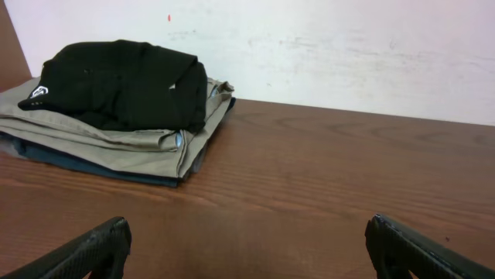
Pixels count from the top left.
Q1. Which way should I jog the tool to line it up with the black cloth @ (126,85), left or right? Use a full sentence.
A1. Relative to the gripper, the black cloth @ (126,85) is on the left.

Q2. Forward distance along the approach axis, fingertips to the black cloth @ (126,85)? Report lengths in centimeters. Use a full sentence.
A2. Along where the gripper points, the separation between its tips and the black cloth @ (126,85) is 28 centimeters.

